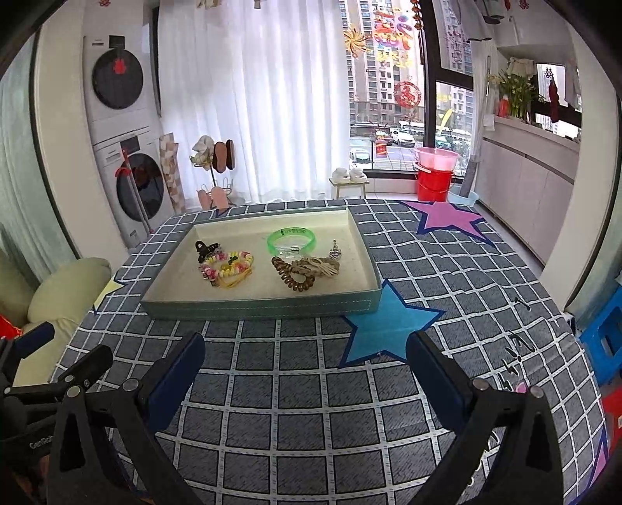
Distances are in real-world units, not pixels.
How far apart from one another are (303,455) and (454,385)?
0.142m

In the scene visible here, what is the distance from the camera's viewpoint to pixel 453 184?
1734 millimetres

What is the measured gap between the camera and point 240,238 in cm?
40.1

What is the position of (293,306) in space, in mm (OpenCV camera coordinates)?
(-11, 42, 242)

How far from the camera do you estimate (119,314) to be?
0.273 metres

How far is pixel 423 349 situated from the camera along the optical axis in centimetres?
8.4

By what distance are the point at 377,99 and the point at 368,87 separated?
12.4cm

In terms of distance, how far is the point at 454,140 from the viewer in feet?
5.347

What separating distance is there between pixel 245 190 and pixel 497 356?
203.1 cm

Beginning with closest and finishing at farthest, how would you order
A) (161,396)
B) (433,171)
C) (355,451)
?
(161,396) < (355,451) < (433,171)

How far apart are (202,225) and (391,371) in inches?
15.14

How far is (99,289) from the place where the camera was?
0.469 metres

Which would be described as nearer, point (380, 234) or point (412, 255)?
point (412, 255)

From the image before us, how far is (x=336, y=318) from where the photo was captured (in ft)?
0.829

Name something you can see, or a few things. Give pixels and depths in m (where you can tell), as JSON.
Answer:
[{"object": "brown coil hair tie", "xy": [286, 276]}, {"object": "pink-and-yellow bead bracelet", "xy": [229, 264]}, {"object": "small silver charm", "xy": [335, 251], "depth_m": 0.344}, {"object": "green bangle", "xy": [292, 237]}, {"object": "shallow grey-green tray", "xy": [264, 307], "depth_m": 0.243}]

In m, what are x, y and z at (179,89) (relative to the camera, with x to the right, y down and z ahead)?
(-1.053, -1.480, 1.404)

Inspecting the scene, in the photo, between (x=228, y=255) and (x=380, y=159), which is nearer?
(x=228, y=255)

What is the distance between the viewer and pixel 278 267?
0.968ft
